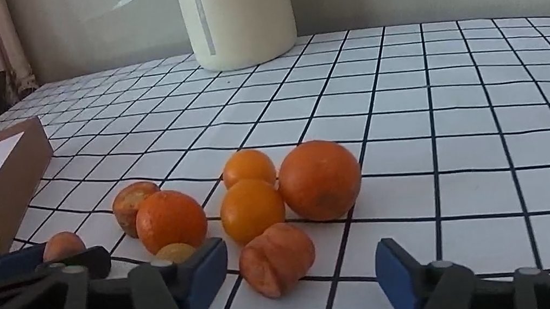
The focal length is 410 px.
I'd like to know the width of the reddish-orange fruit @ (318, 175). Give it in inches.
about 1.6 inches
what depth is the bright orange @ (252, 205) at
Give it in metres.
about 0.198 metres
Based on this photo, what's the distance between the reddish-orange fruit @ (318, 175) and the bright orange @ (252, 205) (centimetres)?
about 3.6 centimetres
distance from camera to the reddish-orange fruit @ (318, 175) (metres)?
about 0.196 metres
